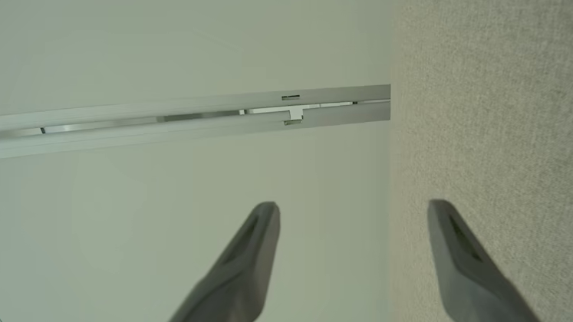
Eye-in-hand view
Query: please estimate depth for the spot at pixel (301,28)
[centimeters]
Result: It's about 63.9 cm away.
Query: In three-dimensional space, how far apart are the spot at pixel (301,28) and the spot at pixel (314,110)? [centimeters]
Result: I get 14.0 cm.
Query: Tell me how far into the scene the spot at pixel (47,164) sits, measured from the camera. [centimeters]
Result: Depth: 72.3 cm.
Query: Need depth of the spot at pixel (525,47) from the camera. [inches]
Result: Depth: 5.7 in.
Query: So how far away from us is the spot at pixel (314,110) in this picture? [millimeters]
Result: Around 691 mm.
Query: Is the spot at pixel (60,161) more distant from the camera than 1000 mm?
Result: no
